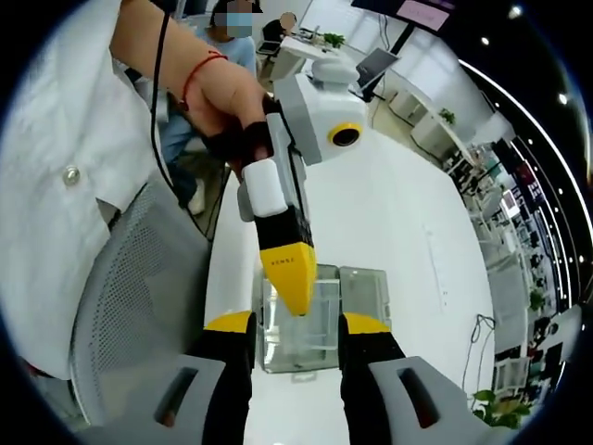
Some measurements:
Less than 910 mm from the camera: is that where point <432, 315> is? Yep
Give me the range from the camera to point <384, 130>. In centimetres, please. Around 272.5 cm.
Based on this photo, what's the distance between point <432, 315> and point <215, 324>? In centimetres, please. About 52.1 cm.
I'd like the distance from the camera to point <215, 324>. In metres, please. I'd say 0.084 m.
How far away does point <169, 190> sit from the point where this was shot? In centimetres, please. 19.2 cm.
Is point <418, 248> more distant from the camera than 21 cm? Yep
